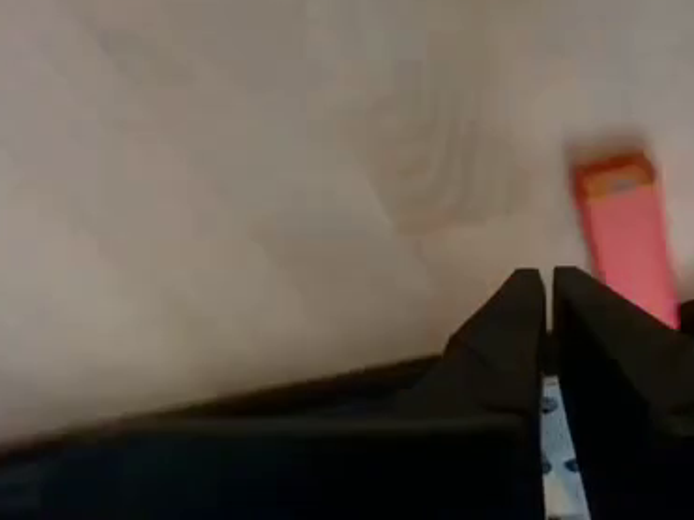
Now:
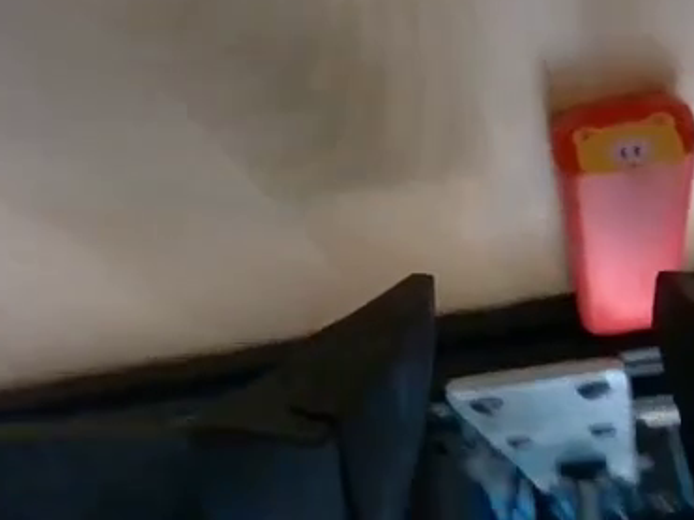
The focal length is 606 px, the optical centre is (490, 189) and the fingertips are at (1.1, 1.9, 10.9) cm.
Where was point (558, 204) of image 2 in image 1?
[582, 232]
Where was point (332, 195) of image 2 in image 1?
[438, 230]
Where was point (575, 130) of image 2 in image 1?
[583, 175]
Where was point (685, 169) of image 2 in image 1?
[652, 195]
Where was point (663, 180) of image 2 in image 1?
[640, 199]
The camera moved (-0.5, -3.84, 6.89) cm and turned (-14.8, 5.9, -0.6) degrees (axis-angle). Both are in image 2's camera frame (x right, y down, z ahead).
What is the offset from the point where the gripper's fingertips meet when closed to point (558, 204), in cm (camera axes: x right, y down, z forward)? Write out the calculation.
In image 1: (582, 232)
Lens distortion: small
Corrected for the turn = (582, 232) rotated by (14.8, -5.9, 0.6) degrees = (520, 75)
Shift in y = 75 - 204 = -129 px
Pixels from centre = 75 - 189 = -114 px
Depth = (focal length * move down - pixels from centre * move ahead) / shift = (606 * (-3.84) - (-114) * 6.89) / (-129) = (-2327.04 - (-785.46)) / (-129) = -1541.58 / (-129) = 12.0 cm
Right of the camera = (x - centre x) * depth / focal length = (558 - 490) * 12.0 / 606 = 1.3 cm
Down from the camera = (y - centre y) * depth / focal length = (204 - 189) * 12.0 / 606 = 0.3 cm
From the fingertips = (right, down, depth) - fingertips = (1.3, 0.3, 12.0) - (1.1, 1.9, 10.9) = (0.2, -1.6, 1.1) cm
Between the fingers? maybe
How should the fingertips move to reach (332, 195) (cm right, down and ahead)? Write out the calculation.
In image 1: (438, 230)
Lens distortion: small
Corrected for the turn = (438, 230) rotated by (14.8, -5.9, 0.6) degrees = (373, 70)
Shift in y = 70 - 195 = -125 px
Pixels from centre = 70 - 189 = -119 px
Depth = (focal length * move down - pixels from centre * move ahead) / shift = (606 * (-3.84) - (-119) * 6.89) / (-125) = (-2327.04 - (-819.91)) / (-125) = -1507.13 / (-125) = 12.1 cm
Right of the camera = (x - centre x) * depth / focal length = (332 - 490) * 12.1 / 606 = -3.2 cm
Down from the camera = (y - centre y) * depth / focal length = (195 - 189) * 12.1 / 606 = 0.1 cm
From the fingertips = (right, down, depth) - fingertips = (-3.2, 0.1, 12.1) - (1.1, 1.9, 10.9) = (-4.3, -1.8, 1.2) cm
Between the fingers? no
